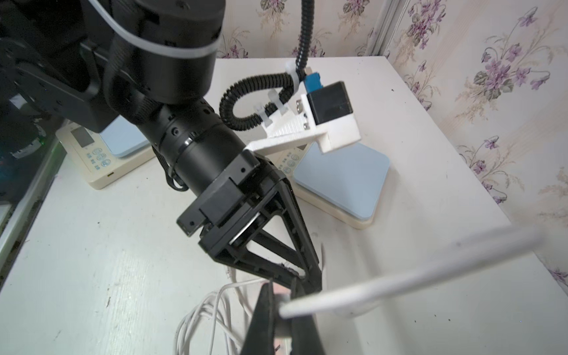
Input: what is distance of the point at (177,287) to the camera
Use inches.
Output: Approximately 10.6 in.
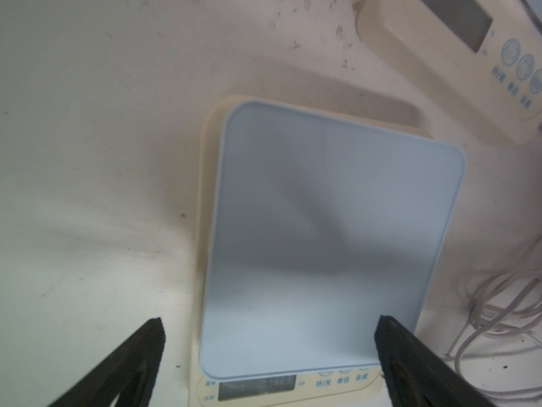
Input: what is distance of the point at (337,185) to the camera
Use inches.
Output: Approximately 4.1 in.
